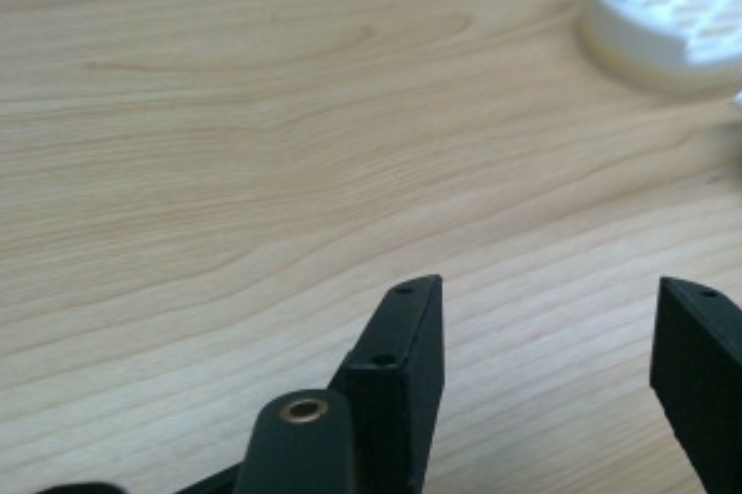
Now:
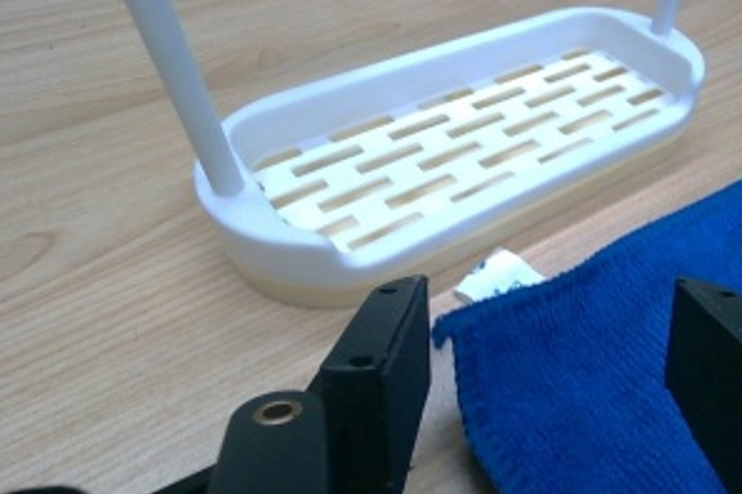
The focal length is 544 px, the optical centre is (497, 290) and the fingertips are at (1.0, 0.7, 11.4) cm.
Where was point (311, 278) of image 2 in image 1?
[659, 62]
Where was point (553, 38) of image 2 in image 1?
out of view
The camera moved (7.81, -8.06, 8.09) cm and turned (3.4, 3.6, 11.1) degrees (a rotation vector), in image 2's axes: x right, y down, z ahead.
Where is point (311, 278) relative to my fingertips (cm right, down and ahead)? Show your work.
Same point in image 1: (659, 62)
Lens distortion: small
Without the rotation = (659, 62) rotated by (-3.4, -3.6, -11.1) degrees = (577, 79)
Parallax in x = 577 - 311 = 266 px
Pixels from centre = 577 - 497 = 80 px
Depth = (focal length · move right - pixels from centre · move ahead) / parallax = (544 · 7.81 - 80 · 8.09) / 266 = (4248.64 - 647.2) / 266 = 3601.44 / 266 = 13.5 cm
Right of the camera = (x - centre x) · depth / focal length = (311 - 497) · 13.5 / 544 = -4.6 cm
Down from the camera = (y - centre y) · depth / focal length = (278 - 290) · 13.5 / 544 = -0.3 cm
Offset = (right, down, depth) - fingertips = (-4.6, -0.3, 13.5) - (1.0, 0.7, 11.4) = (-5.6, -1.0, 2.1) cm
Between the fingers? no
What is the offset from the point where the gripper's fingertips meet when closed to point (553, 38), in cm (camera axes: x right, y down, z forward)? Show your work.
Same point in image 1: out of view, so can't triangulate
Estimated depth ≈ 20.2 cm
Right of the camera = (x - centre x) · depth / focal length = (553 - 497) · 20.2 / 544 = 2.1 cm
Down from the camera = (y - centre y) · depth / focal length = (38 - 290) · 20.2 / 544 = -9.4 cm
Offset = (right, down, depth) - fingertips = (2.1, -9.4, 20.2) - (1.0, 0.7, 11.4) = (1.1, -10.1, 8.8) cm
Between the fingers? no
